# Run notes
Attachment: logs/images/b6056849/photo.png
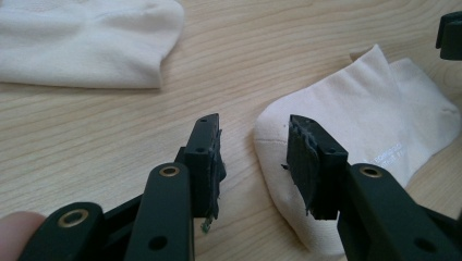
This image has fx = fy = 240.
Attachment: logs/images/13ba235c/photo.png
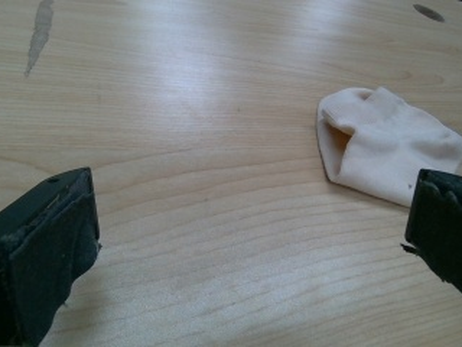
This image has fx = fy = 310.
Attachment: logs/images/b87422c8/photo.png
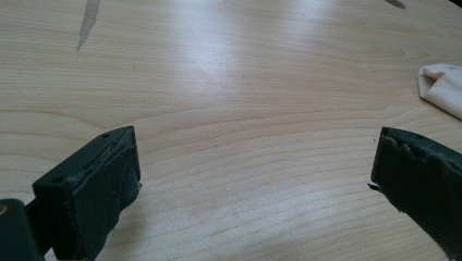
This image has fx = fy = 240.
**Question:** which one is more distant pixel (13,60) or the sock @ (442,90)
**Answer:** sock @ (442,90)

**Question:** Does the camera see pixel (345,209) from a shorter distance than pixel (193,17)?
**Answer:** yes

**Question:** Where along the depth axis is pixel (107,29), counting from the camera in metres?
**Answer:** 0.177

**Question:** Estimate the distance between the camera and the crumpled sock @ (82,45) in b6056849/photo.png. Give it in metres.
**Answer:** 0.124

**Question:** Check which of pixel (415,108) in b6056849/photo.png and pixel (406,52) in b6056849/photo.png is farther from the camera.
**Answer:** pixel (406,52) in b6056849/photo.png

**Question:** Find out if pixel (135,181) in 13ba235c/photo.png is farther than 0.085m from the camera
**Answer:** yes

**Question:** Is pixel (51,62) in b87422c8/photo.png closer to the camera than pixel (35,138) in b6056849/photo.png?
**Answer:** no

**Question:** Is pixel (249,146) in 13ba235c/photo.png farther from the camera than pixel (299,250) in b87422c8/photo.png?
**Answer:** yes

